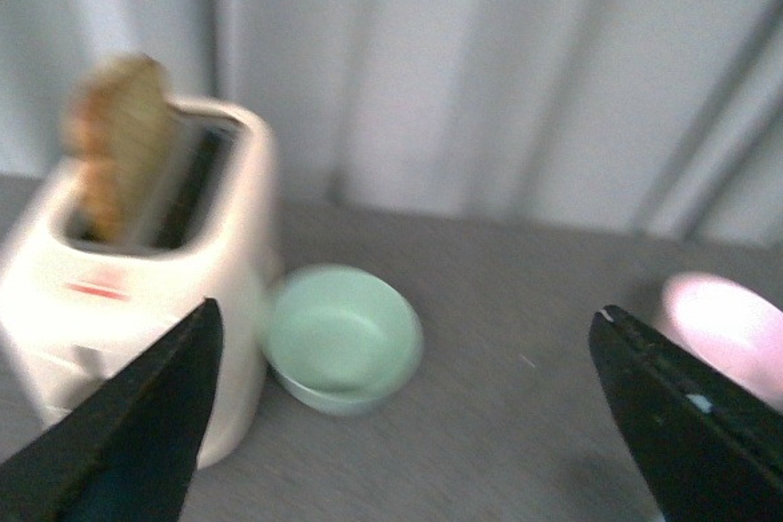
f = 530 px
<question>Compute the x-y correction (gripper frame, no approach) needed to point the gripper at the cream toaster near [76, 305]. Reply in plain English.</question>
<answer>To center the cream toaster near [76, 305] on the tool axis, the gripper moves 0.145 m to the left and 0.101 m down.</answer>
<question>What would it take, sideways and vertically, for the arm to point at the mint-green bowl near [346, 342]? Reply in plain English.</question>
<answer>Slide 0.016 m to the left and 0.252 m down.</answer>
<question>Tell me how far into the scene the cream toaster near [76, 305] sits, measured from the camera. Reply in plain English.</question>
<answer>Maybe 0.259 m.</answer>
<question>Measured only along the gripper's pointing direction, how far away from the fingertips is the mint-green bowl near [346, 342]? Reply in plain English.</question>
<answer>Still 0.255 m.</answer>
